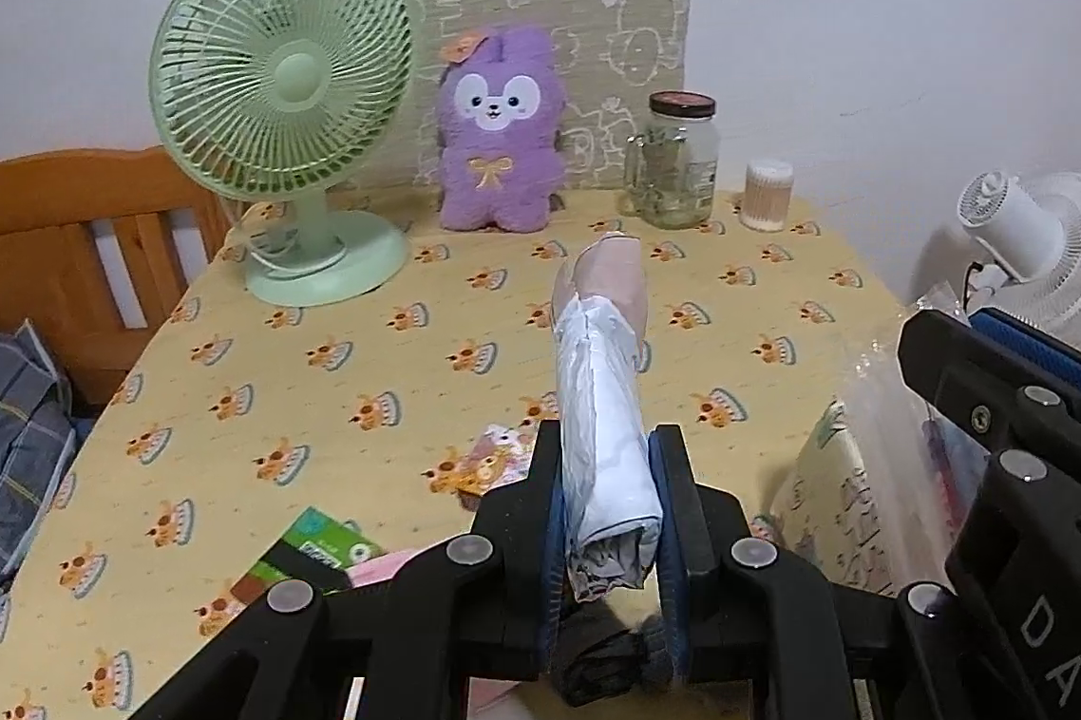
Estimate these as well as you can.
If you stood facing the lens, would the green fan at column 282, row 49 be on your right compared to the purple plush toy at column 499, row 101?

yes

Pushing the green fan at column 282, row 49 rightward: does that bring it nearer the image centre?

yes

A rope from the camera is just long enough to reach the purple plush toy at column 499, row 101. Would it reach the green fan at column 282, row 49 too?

yes

